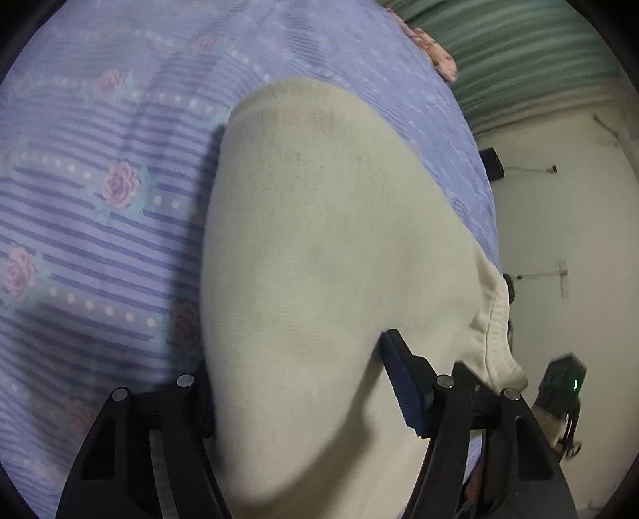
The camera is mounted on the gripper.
Between point (369, 121) and point (114, 298), the one that comes first in depth is point (114, 298).
Between point (369, 121) and point (310, 107), the distance is 3.3cm.
From the viewpoint of this photo, point (128, 370) is 7.0cm away.
In camera coordinates, point (159, 395) has a depth of 6.3cm.
Along the camera's viewing axis, point (310, 107) is 8.0cm out.
